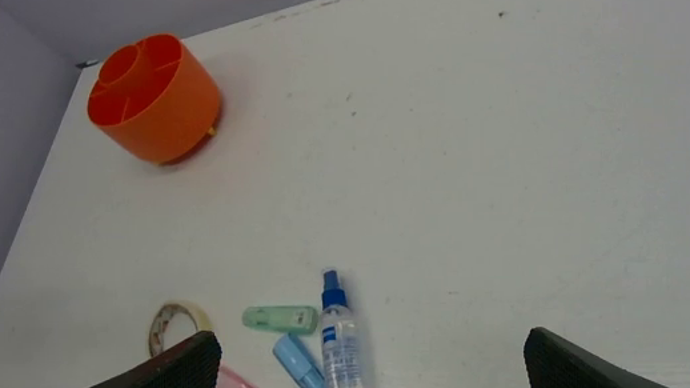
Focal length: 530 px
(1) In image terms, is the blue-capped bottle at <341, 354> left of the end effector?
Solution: yes
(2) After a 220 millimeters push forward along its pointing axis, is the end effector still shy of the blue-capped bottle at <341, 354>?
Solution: no
